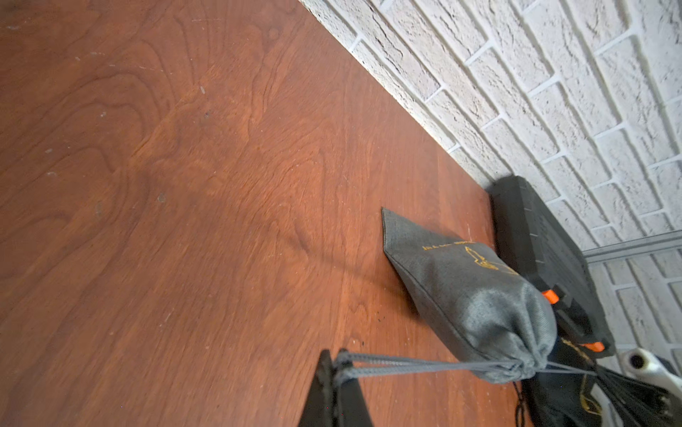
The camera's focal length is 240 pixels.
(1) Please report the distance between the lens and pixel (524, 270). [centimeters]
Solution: 45.5 cm.
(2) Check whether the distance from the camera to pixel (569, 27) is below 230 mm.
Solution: No.
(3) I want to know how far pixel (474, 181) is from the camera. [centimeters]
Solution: 59.4 cm.
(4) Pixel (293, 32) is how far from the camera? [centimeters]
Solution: 35.4 cm.
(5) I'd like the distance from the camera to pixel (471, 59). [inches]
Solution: 17.7 in.
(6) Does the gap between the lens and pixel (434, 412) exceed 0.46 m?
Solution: No.
